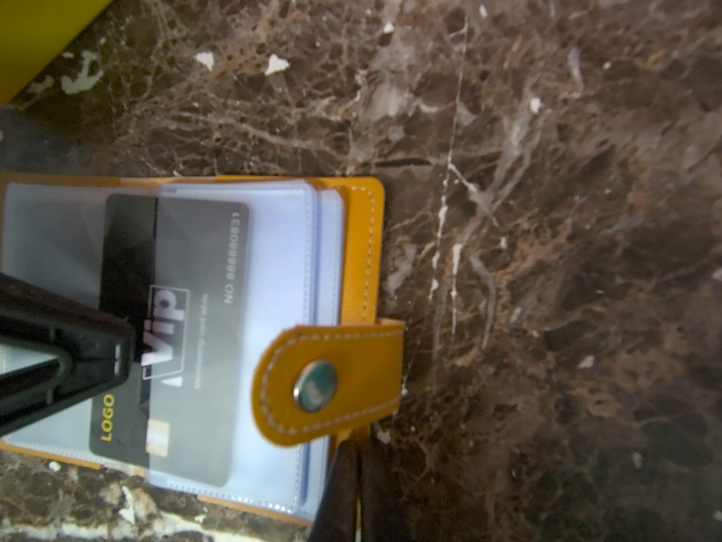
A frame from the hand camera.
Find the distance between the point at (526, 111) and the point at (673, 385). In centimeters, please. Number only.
8.0
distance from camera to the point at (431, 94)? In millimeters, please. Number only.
95
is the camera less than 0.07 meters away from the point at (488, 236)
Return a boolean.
false
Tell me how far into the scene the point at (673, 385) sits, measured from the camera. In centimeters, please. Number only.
8.1
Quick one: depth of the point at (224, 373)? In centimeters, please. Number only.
9.5
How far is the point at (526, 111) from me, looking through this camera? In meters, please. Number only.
0.089
